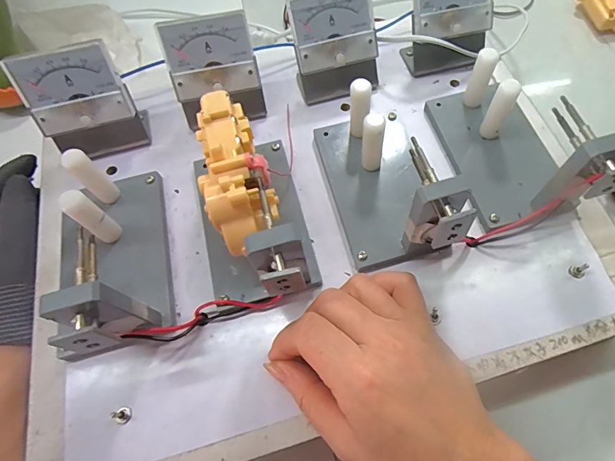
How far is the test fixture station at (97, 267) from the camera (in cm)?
24.3
